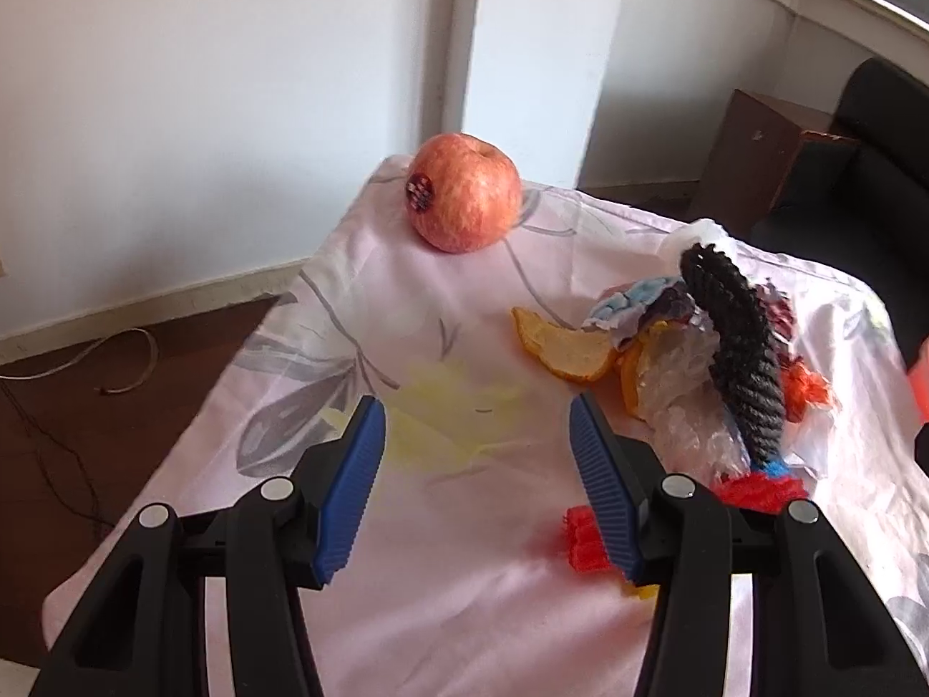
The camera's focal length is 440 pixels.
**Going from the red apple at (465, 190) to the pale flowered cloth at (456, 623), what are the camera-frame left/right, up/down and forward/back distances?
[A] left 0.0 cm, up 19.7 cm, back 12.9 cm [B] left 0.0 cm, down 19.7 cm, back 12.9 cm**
[B] left 0.0 cm, down 19.7 cm, back 12.9 cm

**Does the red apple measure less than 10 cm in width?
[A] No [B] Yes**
[B] Yes

